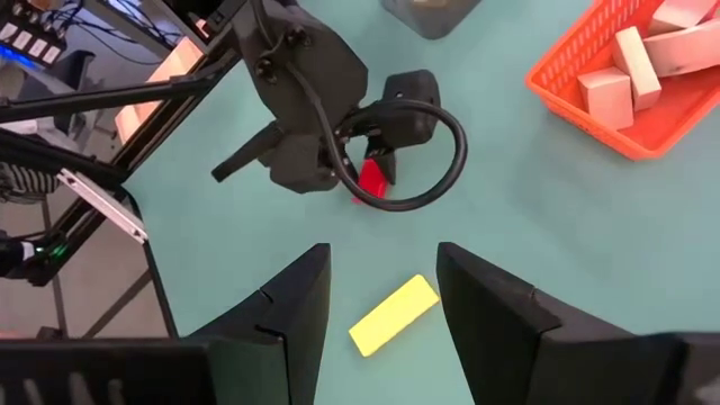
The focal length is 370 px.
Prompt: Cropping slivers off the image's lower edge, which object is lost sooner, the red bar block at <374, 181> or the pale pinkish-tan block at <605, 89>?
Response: The red bar block

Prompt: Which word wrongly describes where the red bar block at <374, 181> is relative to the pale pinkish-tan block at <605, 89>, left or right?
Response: Right

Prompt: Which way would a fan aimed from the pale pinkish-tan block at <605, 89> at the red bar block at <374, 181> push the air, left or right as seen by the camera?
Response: Left

